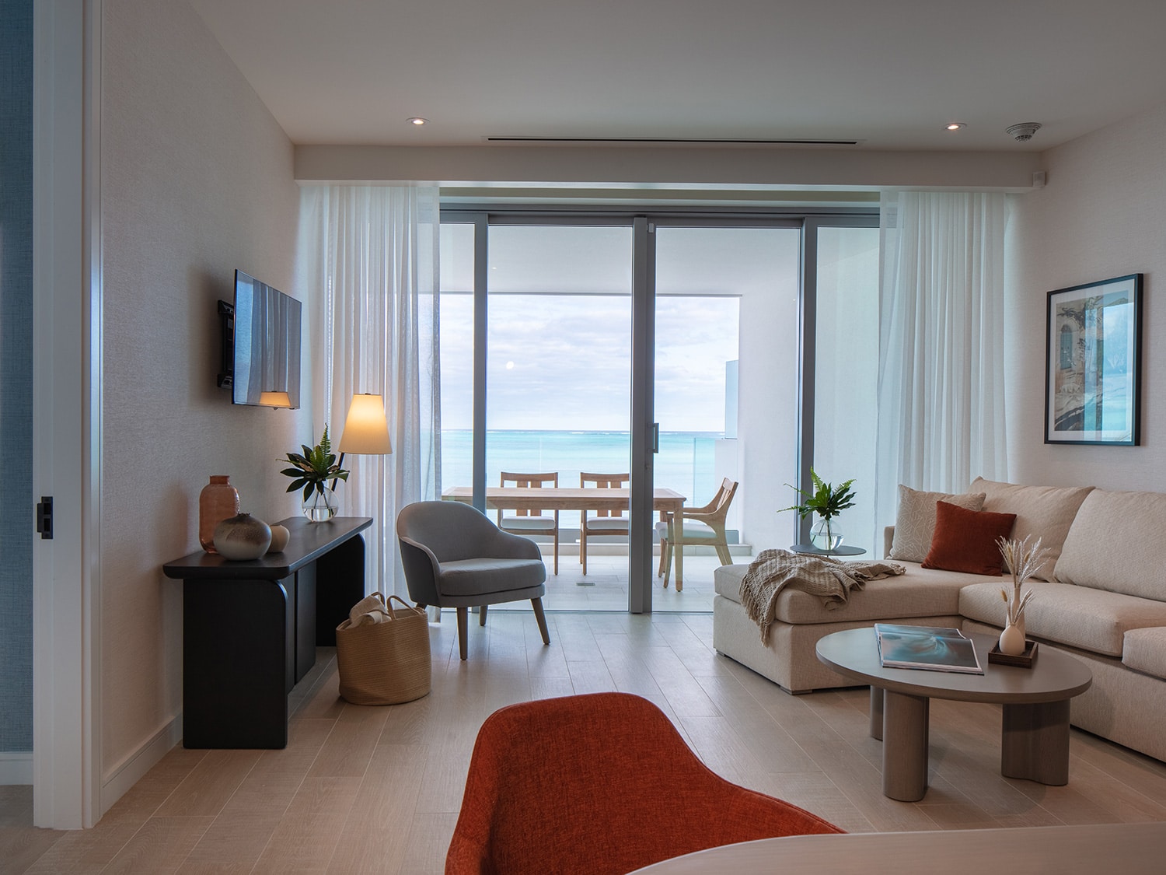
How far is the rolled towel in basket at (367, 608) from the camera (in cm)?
368.1
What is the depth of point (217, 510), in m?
3.178
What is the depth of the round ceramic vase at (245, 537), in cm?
300.8
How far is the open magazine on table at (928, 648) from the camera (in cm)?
291.4
